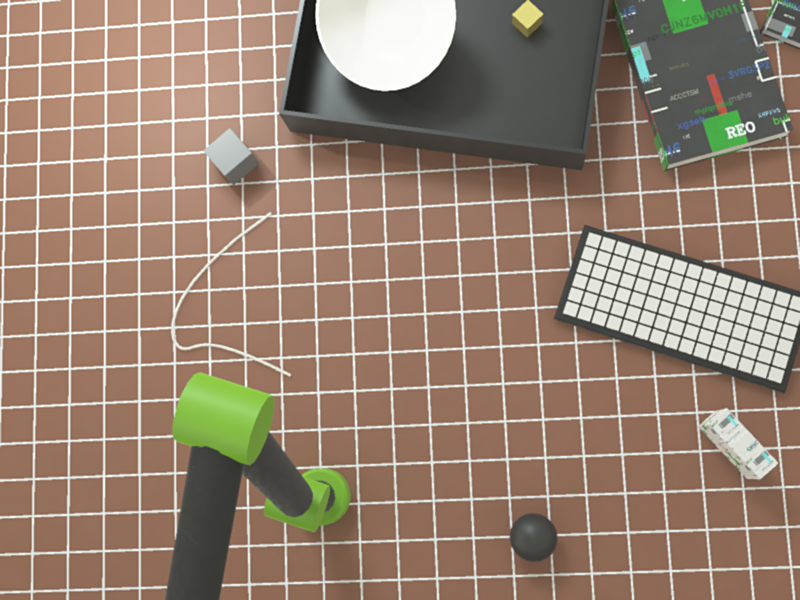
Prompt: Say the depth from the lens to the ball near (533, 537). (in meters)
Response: 1.26

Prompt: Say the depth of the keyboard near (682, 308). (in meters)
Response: 1.32

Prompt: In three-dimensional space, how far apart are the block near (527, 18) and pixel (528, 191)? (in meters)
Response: 0.23

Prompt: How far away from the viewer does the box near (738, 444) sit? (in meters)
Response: 1.24

